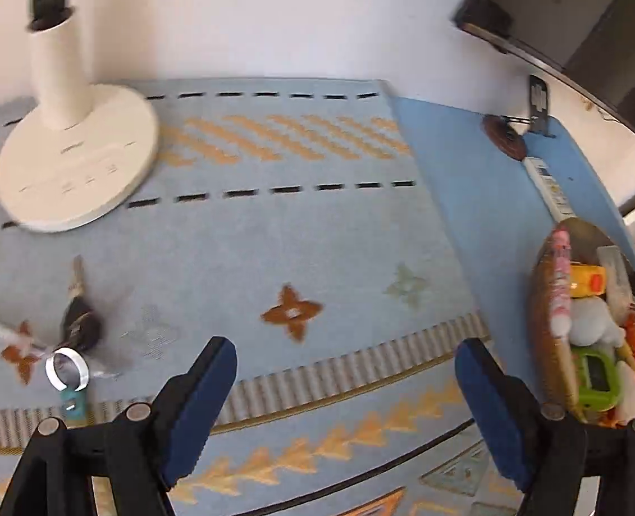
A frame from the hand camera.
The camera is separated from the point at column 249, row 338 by 22.4 cm.
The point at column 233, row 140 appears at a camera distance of 29.4 cm.
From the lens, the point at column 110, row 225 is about 22.5 cm away.
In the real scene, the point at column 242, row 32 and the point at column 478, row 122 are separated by 36.4 cm, point to point.
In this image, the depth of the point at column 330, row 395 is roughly 22.1 cm.
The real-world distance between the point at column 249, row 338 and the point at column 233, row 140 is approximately 17.7 cm.
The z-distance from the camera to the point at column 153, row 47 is 26.9 cm.
